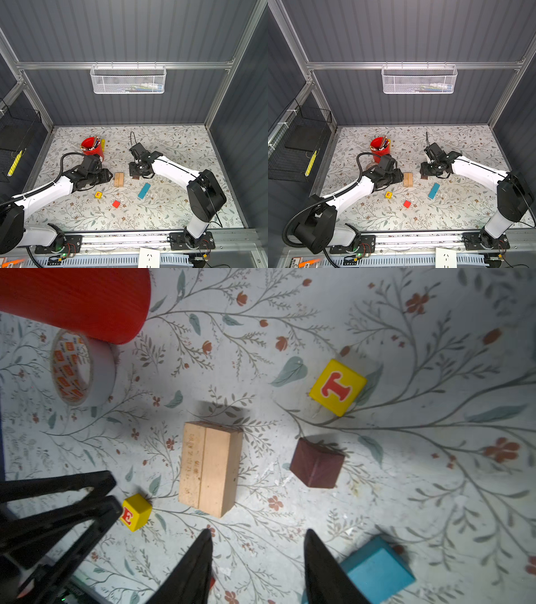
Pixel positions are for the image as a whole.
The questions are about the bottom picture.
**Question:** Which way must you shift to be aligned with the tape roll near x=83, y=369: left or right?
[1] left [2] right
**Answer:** 1

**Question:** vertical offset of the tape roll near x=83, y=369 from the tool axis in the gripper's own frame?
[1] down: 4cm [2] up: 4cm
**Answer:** 2

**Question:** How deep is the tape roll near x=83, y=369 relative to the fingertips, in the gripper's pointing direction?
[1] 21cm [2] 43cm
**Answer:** 1

